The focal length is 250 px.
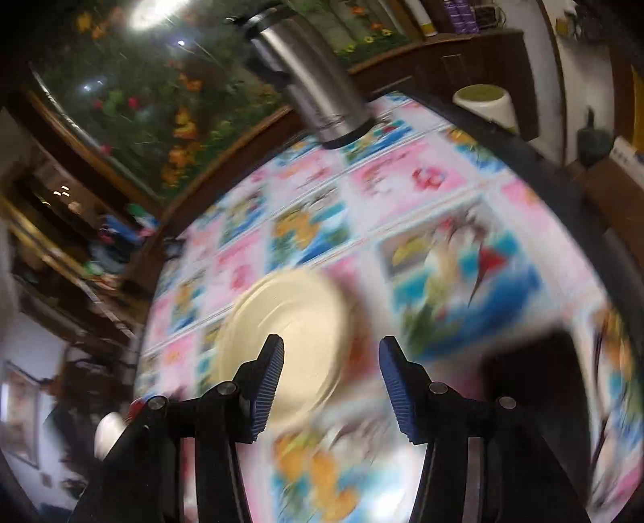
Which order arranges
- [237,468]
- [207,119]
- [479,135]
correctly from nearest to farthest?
[237,468]
[479,135]
[207,119]

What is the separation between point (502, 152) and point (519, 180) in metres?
0.05

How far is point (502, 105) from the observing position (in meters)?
0.62

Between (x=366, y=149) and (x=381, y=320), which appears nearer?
(x=381, y=320)

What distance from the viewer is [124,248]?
136.1 centimetres

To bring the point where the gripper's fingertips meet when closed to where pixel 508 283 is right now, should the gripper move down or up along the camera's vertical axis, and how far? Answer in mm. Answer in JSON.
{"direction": "up", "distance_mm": 31}

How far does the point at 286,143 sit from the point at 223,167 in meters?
0.77

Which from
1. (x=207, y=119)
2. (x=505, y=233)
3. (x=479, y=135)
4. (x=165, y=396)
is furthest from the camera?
(x=207, y=119)

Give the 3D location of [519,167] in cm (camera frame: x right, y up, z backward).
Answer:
(20.7, 11.8, -19.0)

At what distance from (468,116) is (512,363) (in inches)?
13.32

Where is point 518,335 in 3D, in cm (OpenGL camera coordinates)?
(13.7, -4.2, -13.6)

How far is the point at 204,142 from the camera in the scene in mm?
1090

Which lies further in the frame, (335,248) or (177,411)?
(335,248)

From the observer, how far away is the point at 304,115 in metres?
0.38

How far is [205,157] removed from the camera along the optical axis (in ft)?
3.77

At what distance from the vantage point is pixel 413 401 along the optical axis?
7.1 cm

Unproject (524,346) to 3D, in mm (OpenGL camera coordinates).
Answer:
(134, -47, -126)

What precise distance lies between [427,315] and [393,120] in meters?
0.36

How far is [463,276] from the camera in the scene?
0.18 metres

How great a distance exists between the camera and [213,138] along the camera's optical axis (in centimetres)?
110.1

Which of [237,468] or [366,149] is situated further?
[366,149]

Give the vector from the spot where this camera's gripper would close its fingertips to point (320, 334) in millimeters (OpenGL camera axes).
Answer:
(-9, -15, -86)

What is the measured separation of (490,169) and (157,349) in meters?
0.66

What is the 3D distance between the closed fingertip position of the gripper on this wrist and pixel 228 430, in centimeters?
7.7

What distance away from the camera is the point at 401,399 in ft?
0.26

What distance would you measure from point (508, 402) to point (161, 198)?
1781mm

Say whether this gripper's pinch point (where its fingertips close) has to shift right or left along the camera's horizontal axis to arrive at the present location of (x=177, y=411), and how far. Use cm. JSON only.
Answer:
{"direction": "left", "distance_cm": 5.3}
